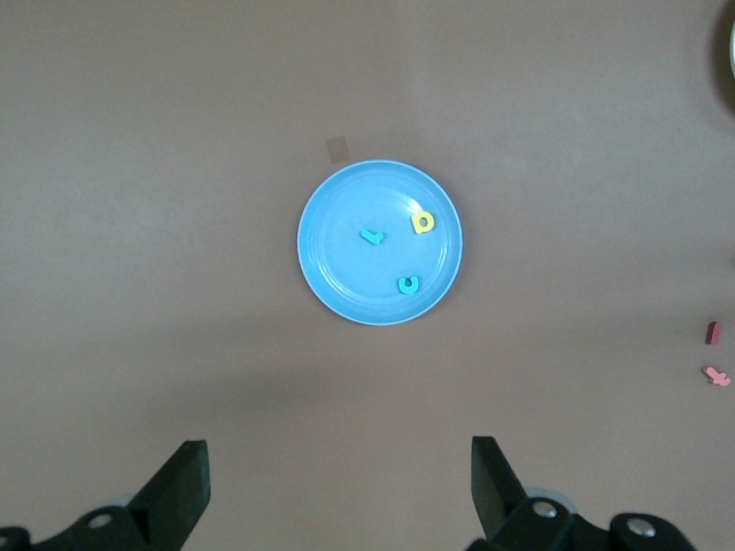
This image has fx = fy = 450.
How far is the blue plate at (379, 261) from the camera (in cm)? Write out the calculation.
Real size: about 19.7 cm
Edges: (380, 160), (380, 324)
Size in the image = 324 - 160 = 164 px
Depth = focal length * real size / size in the image = 450 * 19.7 / 164 = 54.1 cm
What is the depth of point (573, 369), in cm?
56.5
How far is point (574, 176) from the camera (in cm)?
53.7
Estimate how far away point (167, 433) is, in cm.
60.0
